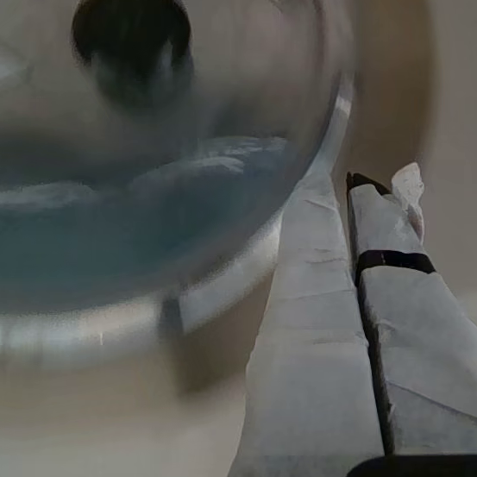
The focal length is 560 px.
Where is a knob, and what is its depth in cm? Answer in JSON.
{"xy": [131, 33], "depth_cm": 23.1}
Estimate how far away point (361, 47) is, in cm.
24.6
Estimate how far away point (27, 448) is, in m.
0.21
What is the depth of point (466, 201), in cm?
24.2
